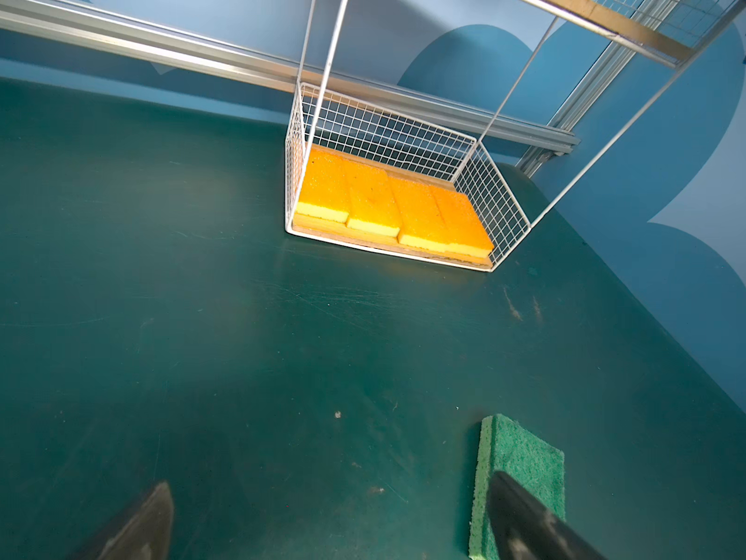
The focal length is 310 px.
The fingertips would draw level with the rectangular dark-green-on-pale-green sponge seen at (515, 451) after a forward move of 0.123 m.
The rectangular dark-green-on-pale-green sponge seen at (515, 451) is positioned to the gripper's right.
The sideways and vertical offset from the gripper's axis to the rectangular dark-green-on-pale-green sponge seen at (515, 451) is 0.163 m to the right and 0.150 m down.
